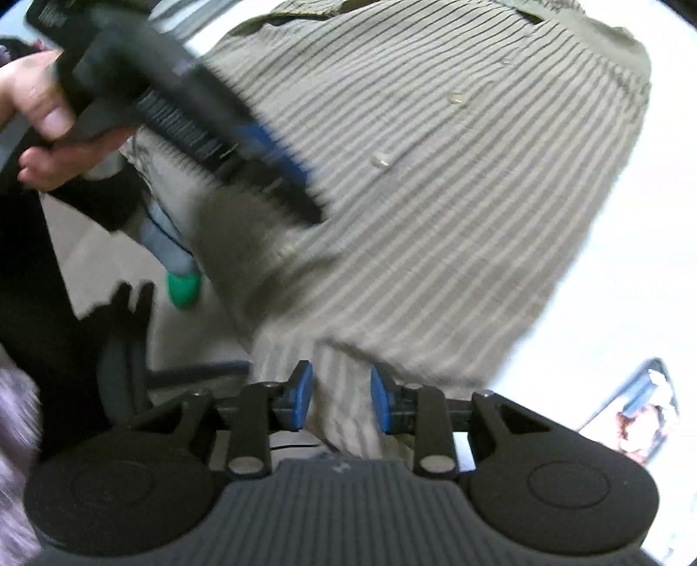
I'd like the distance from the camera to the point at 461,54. 25.3cm, roughly.
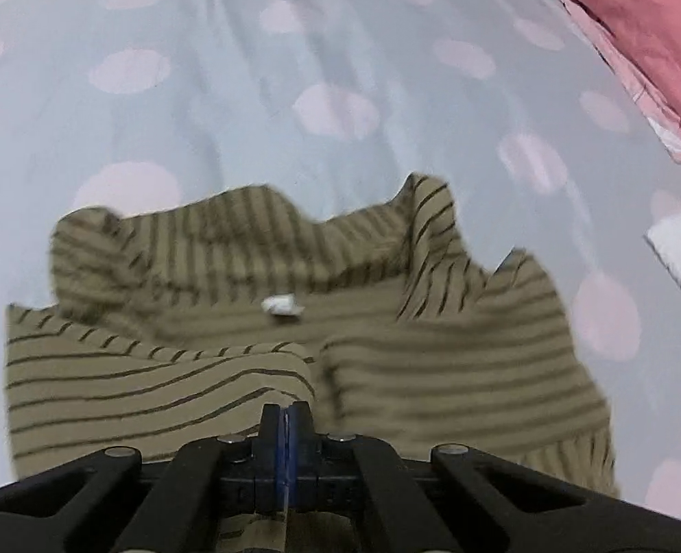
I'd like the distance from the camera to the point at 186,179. 34.0cm, roughly.
